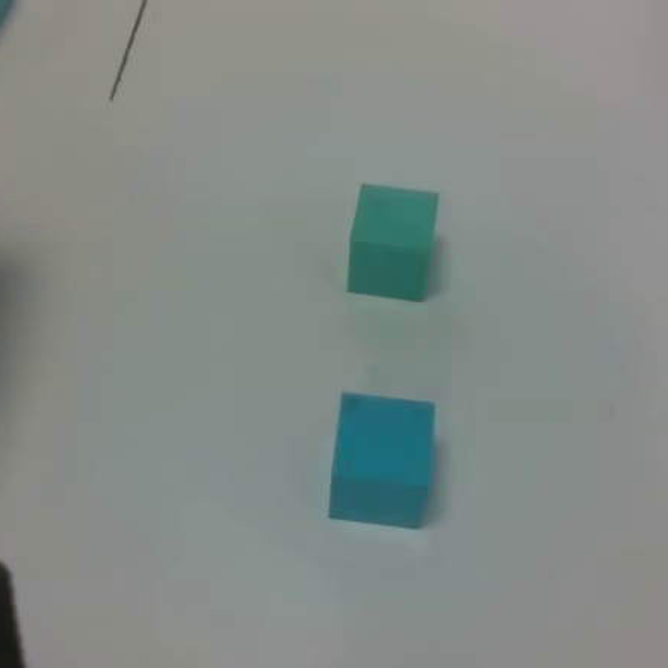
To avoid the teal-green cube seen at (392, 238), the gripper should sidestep left.
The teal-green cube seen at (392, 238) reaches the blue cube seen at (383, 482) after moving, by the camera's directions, 0.01 meters to the left, 0.11 meters down and 0.08 meters back.
